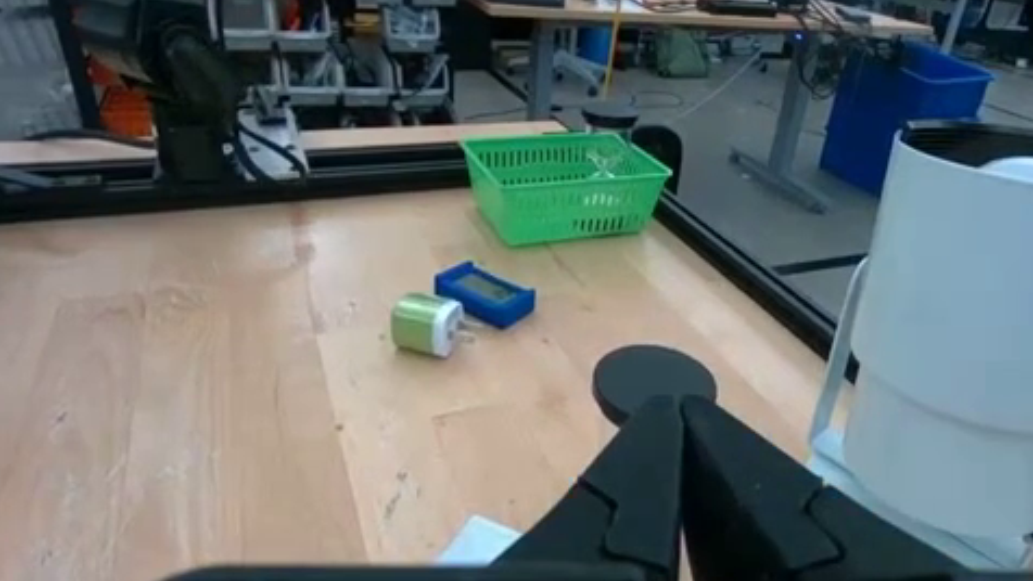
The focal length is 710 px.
sensor-to-green tray distance: 55 cm
the blue timer z-depth: 46 cm
length estimate for the green tray: 15 cm
